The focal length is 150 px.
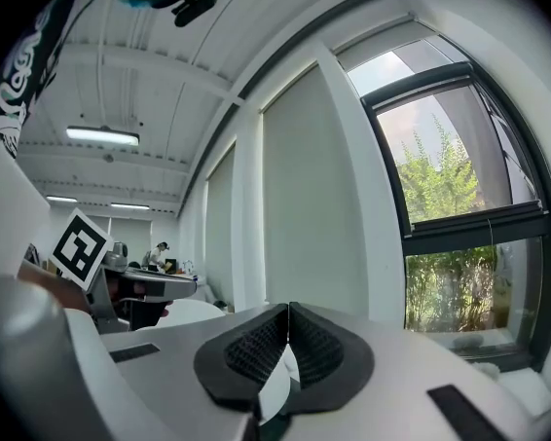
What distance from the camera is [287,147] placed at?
1.060 m

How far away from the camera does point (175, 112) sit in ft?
5.542

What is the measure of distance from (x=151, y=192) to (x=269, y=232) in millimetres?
3997

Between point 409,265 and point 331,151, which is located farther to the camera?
point 331,151

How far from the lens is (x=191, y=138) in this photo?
7.357 ft

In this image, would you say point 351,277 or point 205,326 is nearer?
point 205,326

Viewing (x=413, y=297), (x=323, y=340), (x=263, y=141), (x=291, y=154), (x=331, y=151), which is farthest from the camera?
(x=263, y=141)

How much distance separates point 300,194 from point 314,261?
16.64 inches

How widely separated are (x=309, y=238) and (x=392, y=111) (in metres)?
0.909

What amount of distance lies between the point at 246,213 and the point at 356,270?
0.886 metres

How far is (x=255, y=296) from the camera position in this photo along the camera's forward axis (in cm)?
107.0

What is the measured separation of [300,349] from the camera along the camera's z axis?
0.078 m

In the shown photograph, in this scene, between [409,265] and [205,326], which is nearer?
[205,326]

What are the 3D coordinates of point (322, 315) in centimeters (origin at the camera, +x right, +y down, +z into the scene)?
(2.8, 5.8, 7.6)

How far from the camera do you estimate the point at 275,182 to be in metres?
1.128

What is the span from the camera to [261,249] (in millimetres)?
1169

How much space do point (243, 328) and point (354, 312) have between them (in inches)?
29.15

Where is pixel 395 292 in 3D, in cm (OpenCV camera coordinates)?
(37.9, 22.5, 34.9)

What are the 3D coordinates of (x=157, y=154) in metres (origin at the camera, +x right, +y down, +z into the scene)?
(-2.336, -1.325, 2.391)

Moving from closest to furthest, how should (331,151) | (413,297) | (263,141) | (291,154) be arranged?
1. (413,297)
2. (331,151)
3. (291,154)
4. (263,141)

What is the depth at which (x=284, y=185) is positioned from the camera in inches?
40.85

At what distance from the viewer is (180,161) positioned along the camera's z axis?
8.969ft

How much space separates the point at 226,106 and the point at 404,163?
2.048 meters
